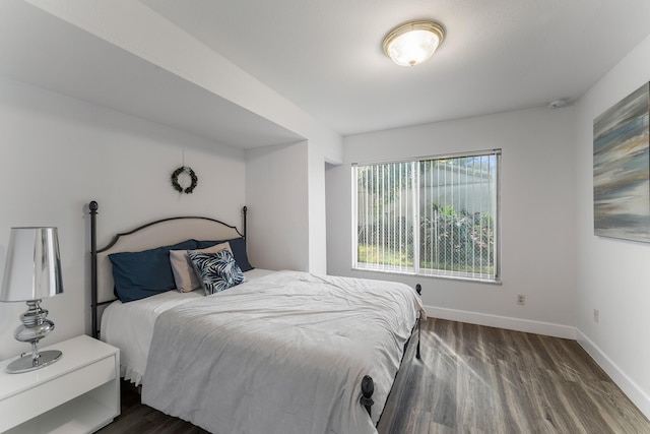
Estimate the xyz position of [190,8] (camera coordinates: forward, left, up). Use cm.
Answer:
(162, 79, 122)

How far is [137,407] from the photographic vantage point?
1.95 m

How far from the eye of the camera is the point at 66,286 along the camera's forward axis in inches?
81.0

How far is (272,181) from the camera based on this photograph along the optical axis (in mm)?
3553

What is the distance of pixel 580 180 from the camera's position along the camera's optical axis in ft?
9.32

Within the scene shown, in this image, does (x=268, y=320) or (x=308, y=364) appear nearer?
(x=308, y=364)

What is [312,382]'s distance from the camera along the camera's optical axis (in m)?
1.26

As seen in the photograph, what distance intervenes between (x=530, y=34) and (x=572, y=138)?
175cm

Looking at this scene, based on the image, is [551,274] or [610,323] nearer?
[610,323]

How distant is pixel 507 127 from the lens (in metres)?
3.23

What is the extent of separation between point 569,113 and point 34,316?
4.84 m

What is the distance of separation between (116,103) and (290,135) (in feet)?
5.20

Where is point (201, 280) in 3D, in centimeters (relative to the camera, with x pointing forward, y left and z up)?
(237, 106, -54)

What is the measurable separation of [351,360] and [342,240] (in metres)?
3.00

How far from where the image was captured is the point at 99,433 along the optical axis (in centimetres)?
171

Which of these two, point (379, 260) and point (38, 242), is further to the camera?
point (379, 260)

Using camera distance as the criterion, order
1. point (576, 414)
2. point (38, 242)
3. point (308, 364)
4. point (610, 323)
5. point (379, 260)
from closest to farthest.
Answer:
point (308, 364) < point (38, 242) < point (576, 414) < point (610, 323) < point (379, 260)

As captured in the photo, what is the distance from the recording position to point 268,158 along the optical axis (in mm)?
3580

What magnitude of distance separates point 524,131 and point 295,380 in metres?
3.51

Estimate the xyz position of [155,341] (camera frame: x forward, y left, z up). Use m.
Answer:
(1.78, 1.09, -0.80)

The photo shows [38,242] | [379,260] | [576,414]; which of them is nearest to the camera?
[38,242]

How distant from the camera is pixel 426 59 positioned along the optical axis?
2.00m

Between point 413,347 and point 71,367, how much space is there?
2395 millimetres
